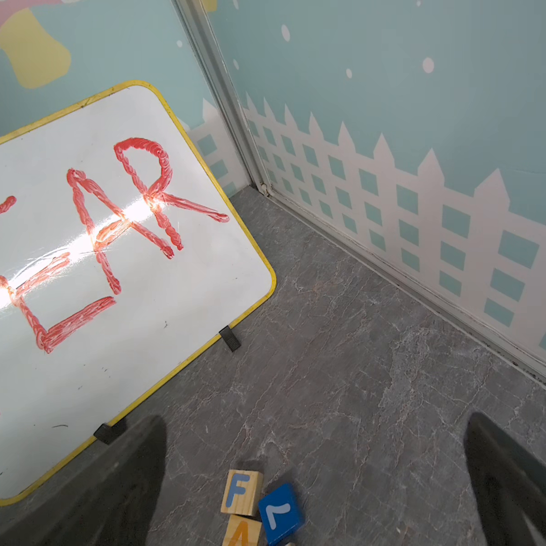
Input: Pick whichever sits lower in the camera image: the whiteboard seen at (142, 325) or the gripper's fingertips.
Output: The gripper's fingertips
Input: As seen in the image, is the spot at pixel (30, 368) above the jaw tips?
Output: Yes
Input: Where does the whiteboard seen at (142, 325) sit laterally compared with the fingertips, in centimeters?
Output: Left: 20 cm
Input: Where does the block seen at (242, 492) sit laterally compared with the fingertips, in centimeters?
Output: Left: 7 cm
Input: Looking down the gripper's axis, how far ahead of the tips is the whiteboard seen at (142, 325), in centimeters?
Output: 22 cm
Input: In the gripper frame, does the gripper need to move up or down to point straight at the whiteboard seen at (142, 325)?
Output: Down
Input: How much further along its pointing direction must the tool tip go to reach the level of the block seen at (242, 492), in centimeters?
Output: 10 cm
